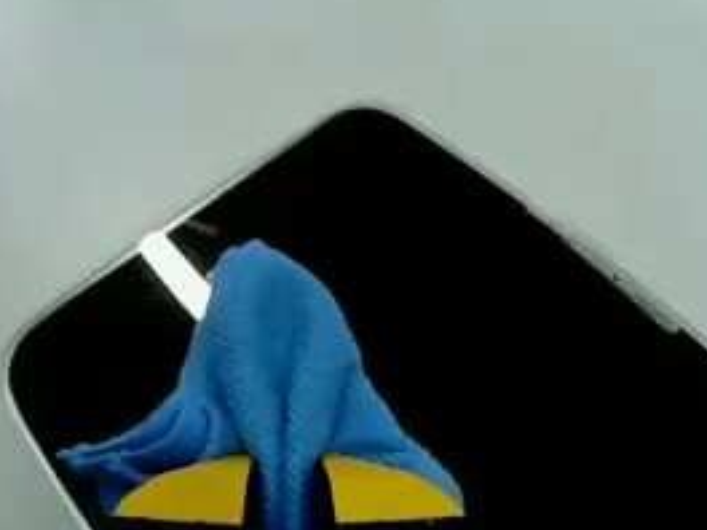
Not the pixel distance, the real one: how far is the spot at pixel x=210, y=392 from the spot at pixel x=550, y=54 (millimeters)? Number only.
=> 200
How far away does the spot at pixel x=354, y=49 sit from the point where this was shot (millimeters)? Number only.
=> 225
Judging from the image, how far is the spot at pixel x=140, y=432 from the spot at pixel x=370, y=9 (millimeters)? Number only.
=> 207
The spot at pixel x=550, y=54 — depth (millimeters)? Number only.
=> 229
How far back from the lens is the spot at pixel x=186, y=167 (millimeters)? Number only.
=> 187
